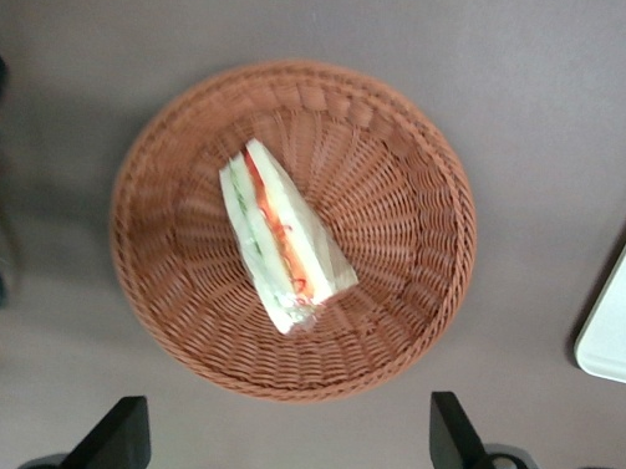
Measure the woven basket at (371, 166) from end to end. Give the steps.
Real size ≈ 28.9 cm
Edge pixels: (112, 231), (474, 231)
Apparent size = 474 - 112 = 362 px
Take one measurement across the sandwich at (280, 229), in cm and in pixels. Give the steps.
Real size ≈ 6.2 cm
Edge pixels: (241, 256), (310, 210)
Apparent size = sqrt((310 - 241)^2 + (256 - 210)^2) = 83 px
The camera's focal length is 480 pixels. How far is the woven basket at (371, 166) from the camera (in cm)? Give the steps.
Distance = focal length * real size / apparent size = 480 * 28.9 / 362 = 38.3 cm
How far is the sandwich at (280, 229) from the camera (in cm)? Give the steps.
Distance = focal length * real size / apparent size = 480 * 6.2 / 83 = 35.9 cm
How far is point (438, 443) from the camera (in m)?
0.135
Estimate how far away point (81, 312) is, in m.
0.459
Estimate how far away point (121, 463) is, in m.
0.125
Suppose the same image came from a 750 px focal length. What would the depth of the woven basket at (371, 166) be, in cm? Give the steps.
Distance = focal length * real size / apparent size = 750 * 28.9 / 362 = 59.9 cm
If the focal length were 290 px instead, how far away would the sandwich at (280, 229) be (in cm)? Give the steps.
Distance = focal length * real size / apparent size = 290 * 6.2 / 83 = 21.7 cm
